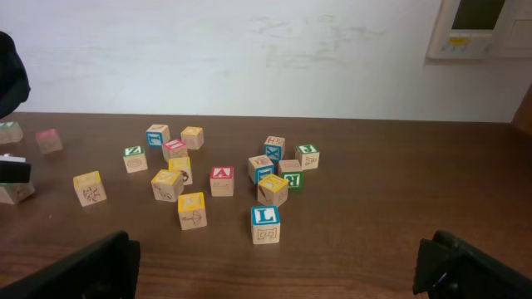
If this image were shown on a transparent display and viewed from its back, is the cube at (89, 189) to the left or right of the yellow block at (191, 202)?
A: left
B: right
B
Seen through the front of a slide of this image, which side holds the cube at (89, 189), left or right?
A: right
B: left
B
